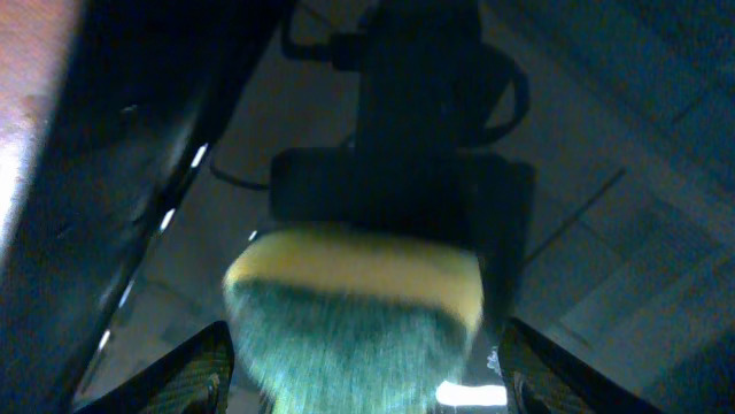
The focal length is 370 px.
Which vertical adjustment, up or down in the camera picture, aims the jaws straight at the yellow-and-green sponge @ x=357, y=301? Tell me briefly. Needs to go up.
